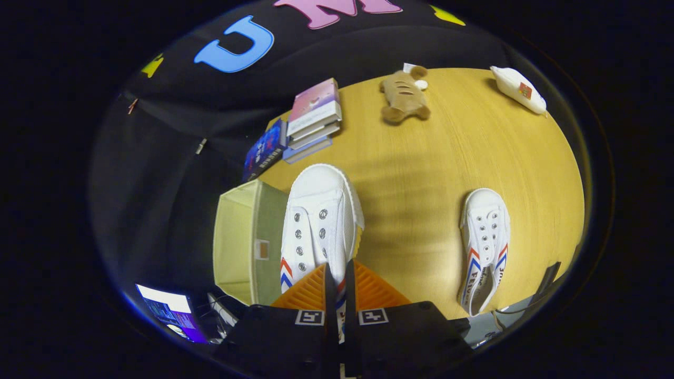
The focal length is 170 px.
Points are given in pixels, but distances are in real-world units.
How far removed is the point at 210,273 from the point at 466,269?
1.135 meters

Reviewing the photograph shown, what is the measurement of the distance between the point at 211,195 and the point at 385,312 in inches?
41.35

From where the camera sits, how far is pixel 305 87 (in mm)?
591

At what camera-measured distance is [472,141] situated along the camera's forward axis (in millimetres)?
264

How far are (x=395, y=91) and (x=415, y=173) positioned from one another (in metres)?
0.246

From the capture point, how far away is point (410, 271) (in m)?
0.269

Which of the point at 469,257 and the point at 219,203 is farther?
the point at 219,203

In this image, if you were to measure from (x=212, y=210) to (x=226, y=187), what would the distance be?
0.590ft

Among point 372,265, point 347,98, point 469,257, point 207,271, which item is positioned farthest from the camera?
point 207,271

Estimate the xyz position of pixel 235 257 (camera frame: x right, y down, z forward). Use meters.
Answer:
(-0.280, 0.182, 0.363)

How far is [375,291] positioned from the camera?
0.090 m

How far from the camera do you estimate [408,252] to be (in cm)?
28.4

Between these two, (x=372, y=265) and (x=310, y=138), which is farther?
(x=310, y=138)

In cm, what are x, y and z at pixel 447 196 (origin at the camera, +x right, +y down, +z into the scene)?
(19.2, -0.1, 27.3)

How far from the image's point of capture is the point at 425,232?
27.9 centimetres

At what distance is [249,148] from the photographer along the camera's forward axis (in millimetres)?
935

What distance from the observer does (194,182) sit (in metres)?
0.700

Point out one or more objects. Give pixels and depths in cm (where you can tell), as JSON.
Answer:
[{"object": "blue book", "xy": [265, 149], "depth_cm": 52.7}, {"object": "brown plush toy", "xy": [406, 96], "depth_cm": 31.9}, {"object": "white packet", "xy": [518, 89]}, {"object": "lit screen", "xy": [171, 313]}, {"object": "open pale green storage box", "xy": [245, 242], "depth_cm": 41.1}, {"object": "white canvas shoe", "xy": [318, 220]}]
